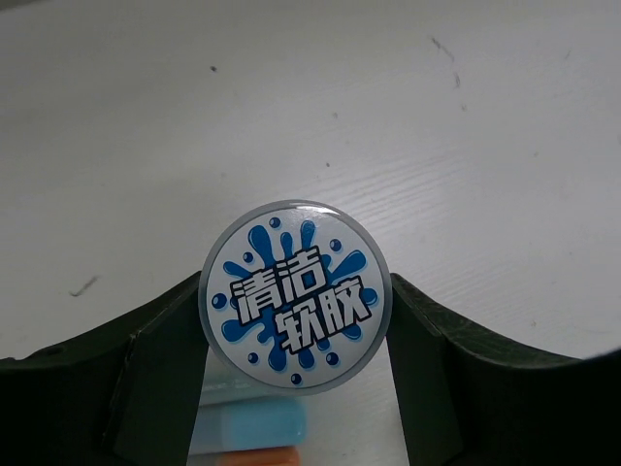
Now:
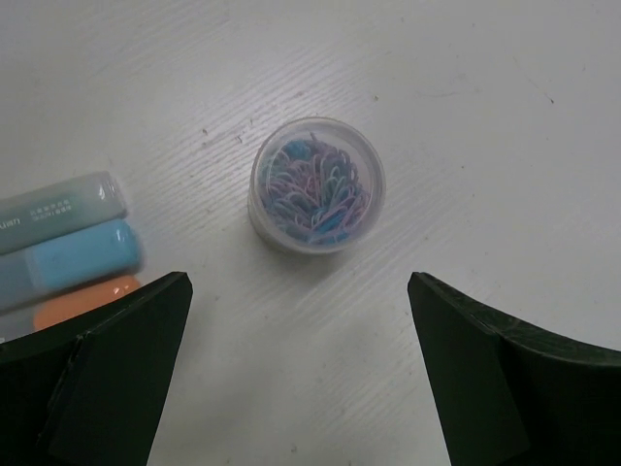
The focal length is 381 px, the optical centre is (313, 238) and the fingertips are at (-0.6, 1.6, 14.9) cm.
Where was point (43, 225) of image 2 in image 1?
[241, 392]
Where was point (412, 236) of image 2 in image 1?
out of view
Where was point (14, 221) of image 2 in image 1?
[222, 385]
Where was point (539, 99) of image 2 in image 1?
out of view
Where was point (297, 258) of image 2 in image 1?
out of view
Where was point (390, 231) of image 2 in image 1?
out of view
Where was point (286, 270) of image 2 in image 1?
out of view
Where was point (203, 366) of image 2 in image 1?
out of view
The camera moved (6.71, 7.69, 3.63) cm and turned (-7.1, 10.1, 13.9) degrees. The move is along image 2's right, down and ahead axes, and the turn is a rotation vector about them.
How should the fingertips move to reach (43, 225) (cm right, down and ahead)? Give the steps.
Same point in image 1: (241, 392)
Lens distortion: small
Corrected for the turn = (241, 392) rotated by (7.1, -10.1, -13.9) degrees = (208, 365)
Disparity in x = 208 - 43 = 165 px
Pixels from centre = 208 - 313 = -105 px
Depth = (focal length * move right - pixels from centre * move ahead) / disparity = (381 * 6.71 - (-105) * 3.63) / 165 = (2556.51 - (-381.15)) / 165 = 2937.66 / 165 = 17.8 cm
Right of the camera ~ -12.8 cm
Down from the camera ~ -0.6 cm
Offset = (right, down, depth) - fingertips = (-12.8, -0.6, 17.8) - (-0.6, 1.6, 14.9) = (-12.2, -2.2, 2.9) cm
Between the fingers? no
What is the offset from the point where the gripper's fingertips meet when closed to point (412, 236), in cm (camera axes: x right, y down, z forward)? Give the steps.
Same point in image 1: out of view, so can't triangulate
Depth by eye ~ 22.4 cm
Right of the camera = (x - centre x) * depth / focal length = (412 - 313) * 22.4 / 381 = 5.8 cm
Down from the camera = (y - centre y) * depth / focal length = (236 - 238) * 22.4 / 381 = -0.1 cm
Offset = (right, down, depth) - fingertips = (5.8, -0.1, 22.4) - (-0.6, 1.6, 14.9) = (6.4, -1.7, 7.5) cm
Between the fingers? no
